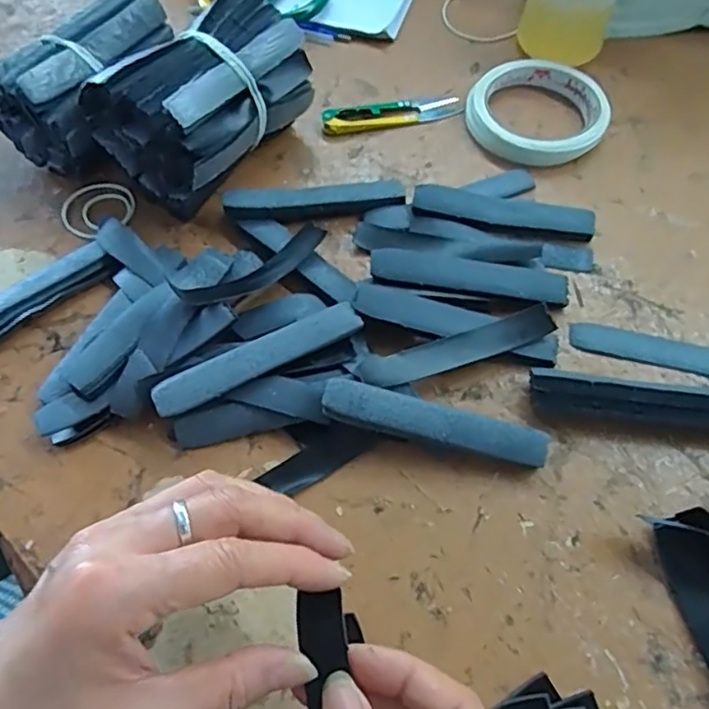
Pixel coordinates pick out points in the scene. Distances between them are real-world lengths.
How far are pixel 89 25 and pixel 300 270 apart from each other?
0.703 ft

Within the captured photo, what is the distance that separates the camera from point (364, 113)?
45.6cm

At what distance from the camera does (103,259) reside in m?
0.386

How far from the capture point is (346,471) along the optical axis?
0.331 metres

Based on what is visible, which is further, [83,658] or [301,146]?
[301,146]

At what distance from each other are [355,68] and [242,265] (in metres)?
0.206

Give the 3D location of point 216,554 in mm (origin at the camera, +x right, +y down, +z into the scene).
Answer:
(-47, 68, 216)

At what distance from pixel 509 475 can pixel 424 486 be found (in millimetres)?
45

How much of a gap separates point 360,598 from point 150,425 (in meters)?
0.144

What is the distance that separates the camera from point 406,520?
319 mm

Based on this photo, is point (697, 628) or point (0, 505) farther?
point (0, 505)

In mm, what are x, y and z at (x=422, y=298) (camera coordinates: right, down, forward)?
(39, -32, 360)

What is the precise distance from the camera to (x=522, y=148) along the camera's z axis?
0.432m

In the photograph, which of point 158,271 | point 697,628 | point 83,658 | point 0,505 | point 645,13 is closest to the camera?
point 83,658

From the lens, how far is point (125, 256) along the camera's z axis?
38.2cm

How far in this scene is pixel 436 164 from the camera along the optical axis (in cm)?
44.3

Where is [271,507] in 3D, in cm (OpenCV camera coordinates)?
(-3.2, 5.9, 24.4)

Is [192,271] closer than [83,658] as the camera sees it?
No

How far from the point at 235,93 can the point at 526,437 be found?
264mm

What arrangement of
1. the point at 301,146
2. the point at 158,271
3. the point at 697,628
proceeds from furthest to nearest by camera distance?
the point at 301,146 > the point at 158,271 > the point at 697,628

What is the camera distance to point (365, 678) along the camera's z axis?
230mm

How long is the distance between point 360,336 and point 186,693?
0.658ft

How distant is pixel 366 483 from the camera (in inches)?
12.92
